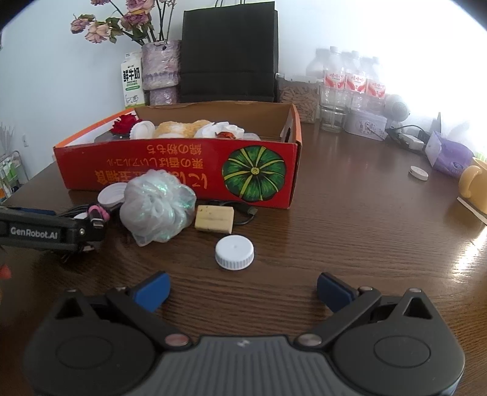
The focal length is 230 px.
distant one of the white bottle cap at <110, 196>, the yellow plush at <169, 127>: The yellow plush
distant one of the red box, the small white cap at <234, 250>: The red box
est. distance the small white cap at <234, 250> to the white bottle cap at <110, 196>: 16 centimetres
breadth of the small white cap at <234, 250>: 3 centimetres
